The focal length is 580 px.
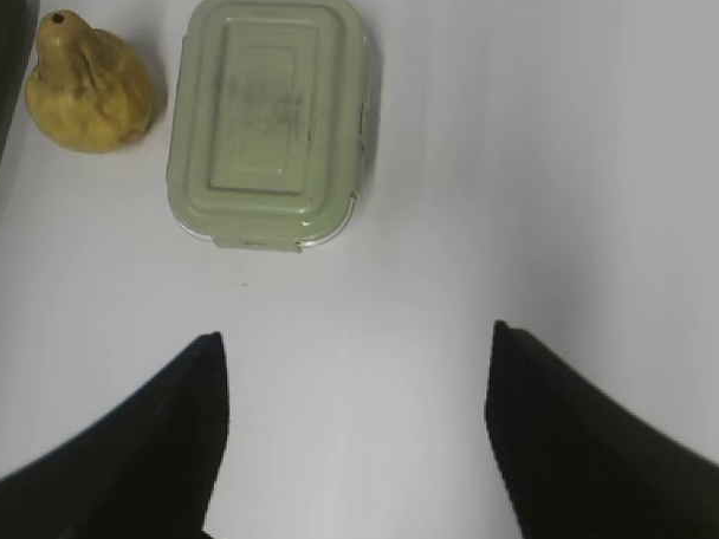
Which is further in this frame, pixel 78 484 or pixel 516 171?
pixel 516 171

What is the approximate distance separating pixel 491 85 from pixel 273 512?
291 millimetres

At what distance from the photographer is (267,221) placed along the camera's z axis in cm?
30.8

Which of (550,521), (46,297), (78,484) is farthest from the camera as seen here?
(46,297)

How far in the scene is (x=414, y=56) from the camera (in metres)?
0.374

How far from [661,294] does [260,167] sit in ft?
0.791

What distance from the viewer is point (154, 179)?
37.8cm

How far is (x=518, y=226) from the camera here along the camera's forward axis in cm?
35.3

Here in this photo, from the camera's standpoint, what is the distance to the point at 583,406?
88 millimetres

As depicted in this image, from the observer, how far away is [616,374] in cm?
33.7

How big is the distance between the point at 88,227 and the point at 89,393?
0.104 metres

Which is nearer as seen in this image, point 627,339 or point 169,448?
point 169,448

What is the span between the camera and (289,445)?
349mm

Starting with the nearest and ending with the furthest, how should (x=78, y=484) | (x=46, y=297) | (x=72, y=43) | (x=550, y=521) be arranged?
(x=78, y=484), (x=550, y=521), (x=72, y=43), (x=46, y=297)

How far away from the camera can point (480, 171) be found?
0.360m

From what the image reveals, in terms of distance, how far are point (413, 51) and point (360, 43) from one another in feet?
0.228

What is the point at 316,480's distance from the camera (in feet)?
1.130

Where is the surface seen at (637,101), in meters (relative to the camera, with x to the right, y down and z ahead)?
(0.172, -0.104, 0.356)

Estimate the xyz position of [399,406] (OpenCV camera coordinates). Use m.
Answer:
(0.023, 0.081, 0.346)

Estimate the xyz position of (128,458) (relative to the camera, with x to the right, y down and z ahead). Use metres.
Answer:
(-0.029, 0.024, 0.076)

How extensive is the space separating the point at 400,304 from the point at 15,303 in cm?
24.4
